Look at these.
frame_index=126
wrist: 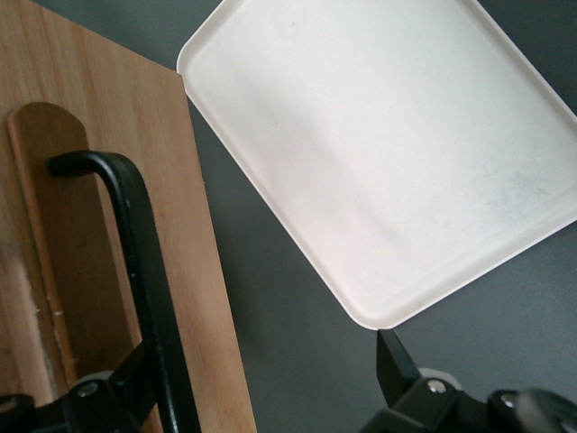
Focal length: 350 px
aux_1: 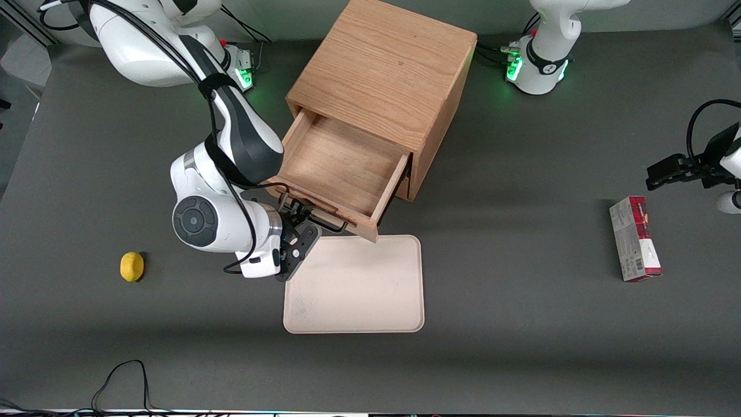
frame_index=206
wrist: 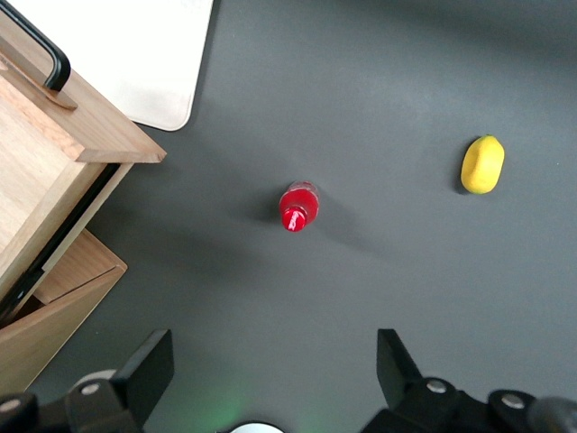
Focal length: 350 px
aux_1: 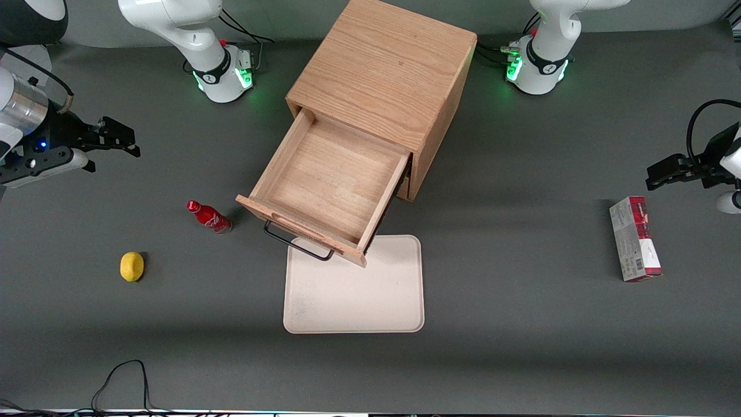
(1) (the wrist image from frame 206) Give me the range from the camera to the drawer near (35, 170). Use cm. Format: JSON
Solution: {"answer_cm": 37.4}
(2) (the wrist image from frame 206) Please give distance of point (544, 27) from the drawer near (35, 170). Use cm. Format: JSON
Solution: {"answer_cm": 68.8}
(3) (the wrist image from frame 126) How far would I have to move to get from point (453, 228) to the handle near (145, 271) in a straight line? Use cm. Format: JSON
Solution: {"answer_cm": 30.3}
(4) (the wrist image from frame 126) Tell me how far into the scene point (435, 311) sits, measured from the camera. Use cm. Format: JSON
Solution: {"answer_cm": 35.4}
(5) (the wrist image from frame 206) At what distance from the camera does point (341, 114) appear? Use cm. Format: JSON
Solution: {"answer_cm": 54.2}
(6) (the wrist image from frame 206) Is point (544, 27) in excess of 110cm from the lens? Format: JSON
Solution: {"answer": false}
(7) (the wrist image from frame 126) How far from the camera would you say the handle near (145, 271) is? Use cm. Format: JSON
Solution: {"answer_cm": 11.6}
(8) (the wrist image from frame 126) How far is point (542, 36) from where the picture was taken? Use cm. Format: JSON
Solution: {"answer_cm": 29.6}
